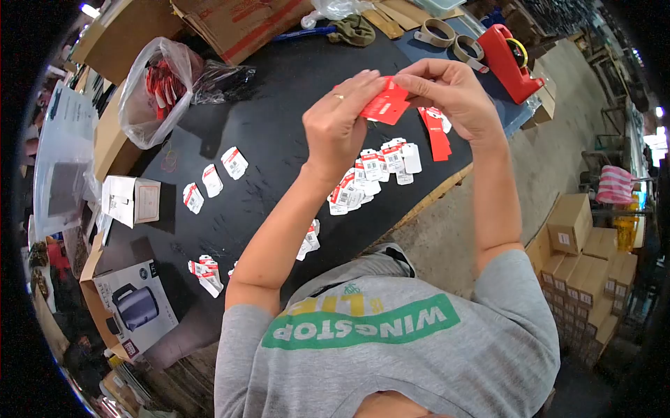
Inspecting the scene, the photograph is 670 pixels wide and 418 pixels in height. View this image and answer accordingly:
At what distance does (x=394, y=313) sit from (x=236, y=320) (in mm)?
190

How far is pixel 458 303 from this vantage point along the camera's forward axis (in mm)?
208

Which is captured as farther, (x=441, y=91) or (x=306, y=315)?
(x=306, y=315)

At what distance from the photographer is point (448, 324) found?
0.623 ft

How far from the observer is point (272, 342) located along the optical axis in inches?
7.35

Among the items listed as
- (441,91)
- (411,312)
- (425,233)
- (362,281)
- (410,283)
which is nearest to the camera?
(441,91)

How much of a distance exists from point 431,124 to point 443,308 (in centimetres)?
33.4

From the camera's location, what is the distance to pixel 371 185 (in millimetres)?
390

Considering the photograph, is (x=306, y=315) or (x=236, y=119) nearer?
(x=306, y=315)

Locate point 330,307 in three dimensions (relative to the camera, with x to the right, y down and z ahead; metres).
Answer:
(-0.021, 0.127, 0.245)

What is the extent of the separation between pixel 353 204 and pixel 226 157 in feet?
0.924

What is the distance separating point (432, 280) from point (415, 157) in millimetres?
1081

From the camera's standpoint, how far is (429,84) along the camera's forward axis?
0.176m

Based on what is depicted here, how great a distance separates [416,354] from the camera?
0.554ft

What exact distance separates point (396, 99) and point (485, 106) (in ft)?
0.311

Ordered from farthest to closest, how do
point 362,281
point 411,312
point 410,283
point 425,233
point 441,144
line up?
point 425,233
point 441,144
point 362,281
point 410,283
point 411,312

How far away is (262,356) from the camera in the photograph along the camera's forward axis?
167 mm

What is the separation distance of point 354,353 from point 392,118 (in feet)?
0.765

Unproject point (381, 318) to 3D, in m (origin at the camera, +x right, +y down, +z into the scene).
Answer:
(0.041, 0.133, 0.228)

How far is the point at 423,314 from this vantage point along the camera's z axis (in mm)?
217

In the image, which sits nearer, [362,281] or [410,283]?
[410,283]

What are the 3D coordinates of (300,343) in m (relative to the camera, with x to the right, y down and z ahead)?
(-0.051, 0.148, 0.193)

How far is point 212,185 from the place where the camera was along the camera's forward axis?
388mm
